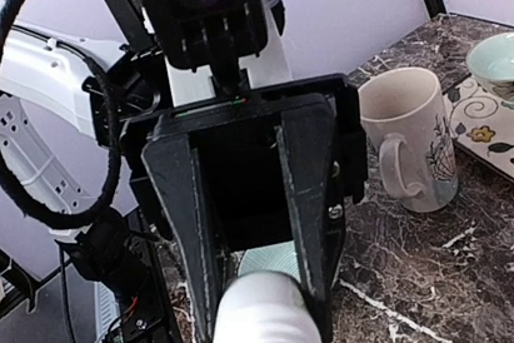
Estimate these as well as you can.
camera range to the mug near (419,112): 35.9 cm
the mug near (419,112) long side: 15.5 cm
